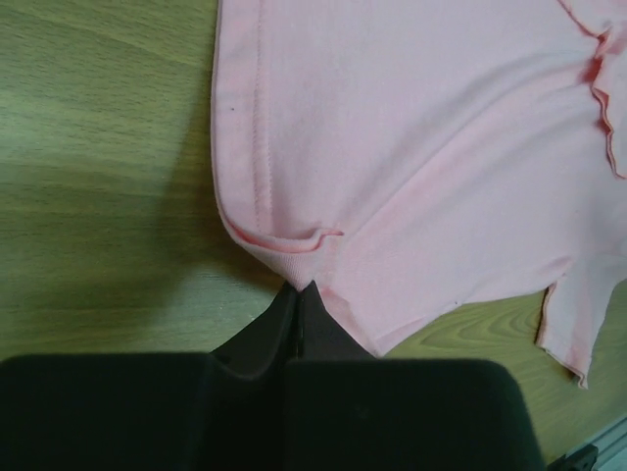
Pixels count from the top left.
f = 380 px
Prompt: Please give distance of the point at (113, 43) from the point at (498, 149). In metres, please.
Response: 0.271 m

Prompt: Depth reading at the point at (503, 112), in metres?
Response: 0.299 m

Prompt: How far away does the point at (325, 214) sit from the point where this was shot, in metres?
Response: 0.211 m

